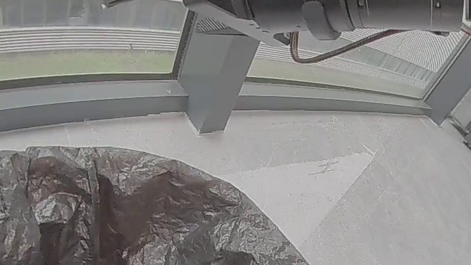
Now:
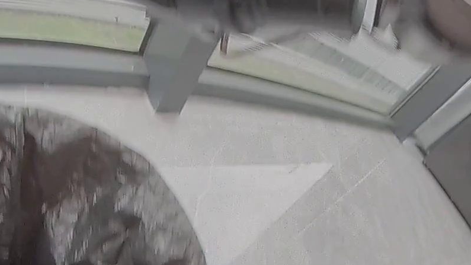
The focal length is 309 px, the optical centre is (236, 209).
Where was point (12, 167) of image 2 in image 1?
[88, 217]
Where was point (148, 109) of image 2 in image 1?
[192, 131]
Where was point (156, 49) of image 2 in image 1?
[191, 69]
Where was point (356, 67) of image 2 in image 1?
[379, 57]
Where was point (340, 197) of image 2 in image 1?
[393, 191]
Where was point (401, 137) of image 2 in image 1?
[439, 120]
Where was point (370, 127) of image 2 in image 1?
[406, 114]
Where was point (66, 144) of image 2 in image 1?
[145, 184]
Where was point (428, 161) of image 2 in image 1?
[469, 140]
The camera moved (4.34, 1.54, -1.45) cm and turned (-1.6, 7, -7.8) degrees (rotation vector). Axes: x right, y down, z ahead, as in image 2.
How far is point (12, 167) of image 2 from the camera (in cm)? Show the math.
Same point in image 1: (88, 217)
Lens distortion: too large to triangulate
Depth by eye ≈ 19.3 cm
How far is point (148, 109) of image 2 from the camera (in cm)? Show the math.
Same point in image 1: (192, 131)
Lens distortion: too large to triangulate
Depth by eye ≈ 64.4 cm
